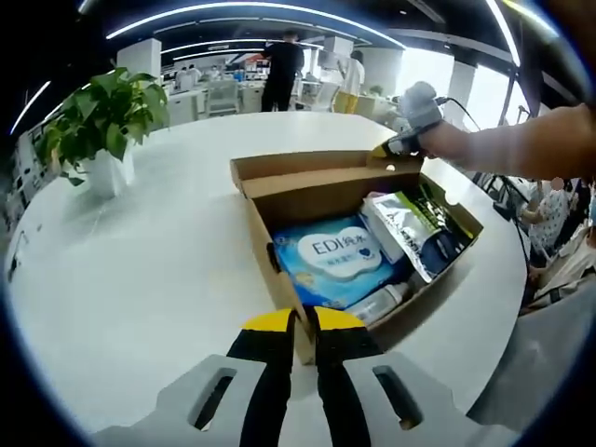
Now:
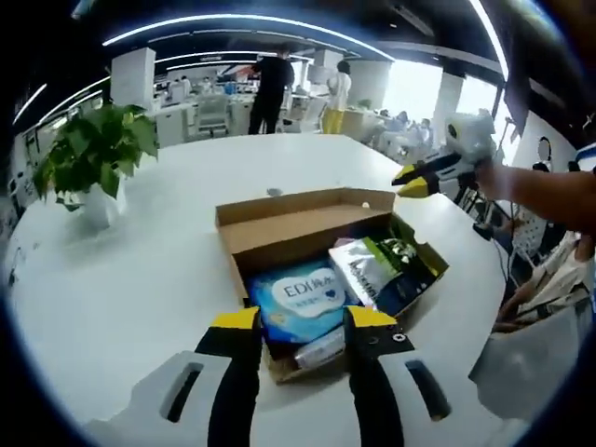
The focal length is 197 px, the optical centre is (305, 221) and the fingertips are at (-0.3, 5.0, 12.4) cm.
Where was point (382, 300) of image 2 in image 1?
[425, 255]
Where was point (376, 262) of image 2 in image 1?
[413, 216]
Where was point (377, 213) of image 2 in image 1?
[405, 172]
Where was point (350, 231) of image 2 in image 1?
[381, 186]
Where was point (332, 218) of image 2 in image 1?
[360, 174]
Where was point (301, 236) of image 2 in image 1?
[330, 183]
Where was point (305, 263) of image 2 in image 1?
[334, 220]
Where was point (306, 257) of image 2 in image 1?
[335, 214]
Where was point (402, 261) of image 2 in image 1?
[438, 218]
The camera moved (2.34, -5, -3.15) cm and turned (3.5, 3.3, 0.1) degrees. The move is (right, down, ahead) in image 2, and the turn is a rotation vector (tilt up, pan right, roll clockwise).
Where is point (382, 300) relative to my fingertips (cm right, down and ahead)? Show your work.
Same point in image 1: (425, 255)
Lens distortion: too large to triangulate
Estimated depth ≈ 21.8 cm
Right of the camera ≈ 9.6 cm
Down from the camera ≈ 9.8 cm
From the fingertips = (right, down, depth) - fingertips = (9.6, 9.8, 21.8) - (-0.3, 5.0, 12.4) = (9.9, 4.8, 9.4) cm
Would closing now pinch that exact spot? no
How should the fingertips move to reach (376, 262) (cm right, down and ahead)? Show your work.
Same point in image 1: (413, 216)
Lens distortion: too large to triangulate
Estimated depth ≈ 25.9 cm
Right of the camera ≈ 10.0 cm
Down from the camera ≈ 5.7 cm
From the fingertips = (right, down, depth) - fingertips = (10.0, 5.7, 25.9) - (-0.3, 5.0, 12.4) = (10.3, 0.7, 13.5) cm
Would closing now pinch that exact spot? no
